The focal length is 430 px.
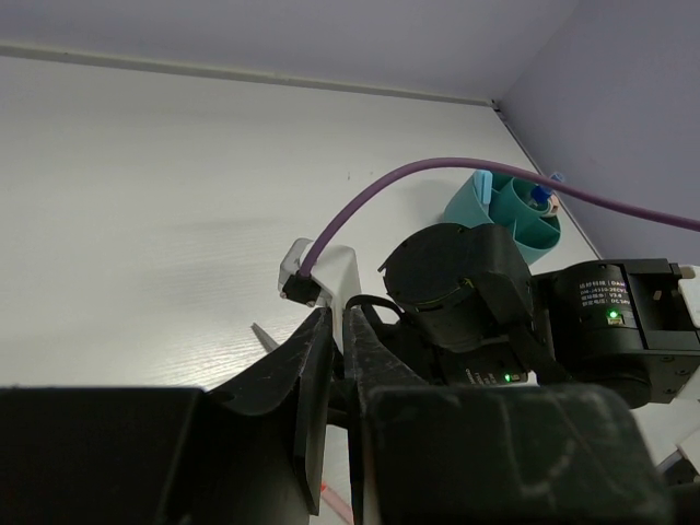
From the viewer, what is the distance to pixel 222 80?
60.5 centimetres

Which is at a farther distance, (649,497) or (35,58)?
(35,58)

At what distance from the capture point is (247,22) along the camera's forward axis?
0.597m

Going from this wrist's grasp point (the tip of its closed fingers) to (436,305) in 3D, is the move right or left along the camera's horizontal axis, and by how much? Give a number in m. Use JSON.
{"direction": "right", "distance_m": 0.049}

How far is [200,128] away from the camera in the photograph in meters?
0.540

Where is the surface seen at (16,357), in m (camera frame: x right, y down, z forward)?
(-0.265, 0.070, 0.333)

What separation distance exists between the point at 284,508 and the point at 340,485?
0.347m

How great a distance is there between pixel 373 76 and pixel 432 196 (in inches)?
10.79

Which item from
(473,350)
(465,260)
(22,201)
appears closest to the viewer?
(465,260)

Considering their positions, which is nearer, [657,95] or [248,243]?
[248,243]

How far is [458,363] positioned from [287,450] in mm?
220

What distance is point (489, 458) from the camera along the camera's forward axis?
0.031 metres

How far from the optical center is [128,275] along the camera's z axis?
40.5cm

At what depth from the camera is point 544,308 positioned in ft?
0.869

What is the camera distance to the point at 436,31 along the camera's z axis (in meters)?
0.737

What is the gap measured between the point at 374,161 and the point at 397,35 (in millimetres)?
241

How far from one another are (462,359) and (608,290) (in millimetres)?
93

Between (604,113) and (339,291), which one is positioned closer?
(339,291)

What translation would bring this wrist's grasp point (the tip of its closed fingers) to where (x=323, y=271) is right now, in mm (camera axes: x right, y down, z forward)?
(-13, -14, 127)

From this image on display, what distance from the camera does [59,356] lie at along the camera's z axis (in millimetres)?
345

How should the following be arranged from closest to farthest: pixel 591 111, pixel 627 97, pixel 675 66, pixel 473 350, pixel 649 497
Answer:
pixel 649 497
pixel 473 350
pixel 675 66
pixel 627 97
pixel 591 111

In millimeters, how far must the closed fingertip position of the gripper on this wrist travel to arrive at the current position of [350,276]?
144

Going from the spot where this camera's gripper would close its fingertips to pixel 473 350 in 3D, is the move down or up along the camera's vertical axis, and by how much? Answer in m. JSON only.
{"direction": "down", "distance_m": 0.034}

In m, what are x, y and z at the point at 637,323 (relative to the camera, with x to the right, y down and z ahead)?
(0.153, 0.029, 0.228)

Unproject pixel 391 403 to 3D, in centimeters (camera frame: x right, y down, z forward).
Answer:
(0.3, 1.1, 3.5)

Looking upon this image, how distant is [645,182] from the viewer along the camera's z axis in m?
0.748

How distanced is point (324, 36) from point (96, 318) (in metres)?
0.533
